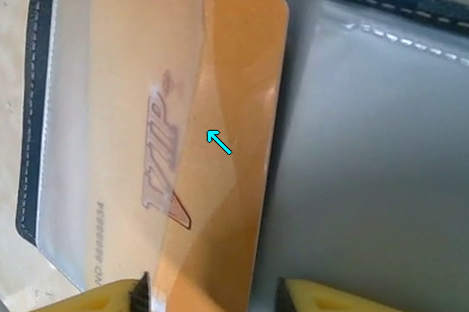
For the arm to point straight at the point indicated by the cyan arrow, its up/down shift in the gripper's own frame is 1 inch up.
